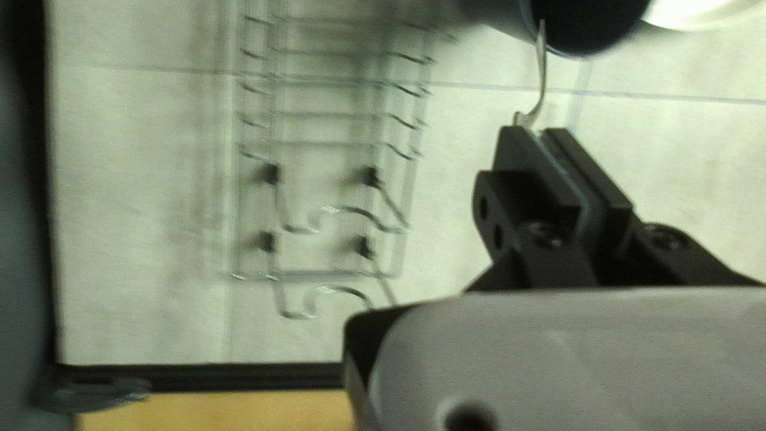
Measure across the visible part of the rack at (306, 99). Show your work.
Real span ≈ 17.1 cm
Opposite edges: (234, 95), (425, 107)
Span in the image = √((425 - 234)² + (107 - 95)²) = 191 px
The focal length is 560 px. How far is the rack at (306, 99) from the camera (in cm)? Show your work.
Depth = focal length · real span / span in the image = 560 · 17.1 / 191 = 50.1 cm
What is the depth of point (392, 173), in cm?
52.4
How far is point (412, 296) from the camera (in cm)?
57.0
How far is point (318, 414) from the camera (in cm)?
60.0
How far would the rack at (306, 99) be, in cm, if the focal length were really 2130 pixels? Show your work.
Depth = focal length · real span / span in the image = 2130 · 17.1 / 191 = 190.7 cm
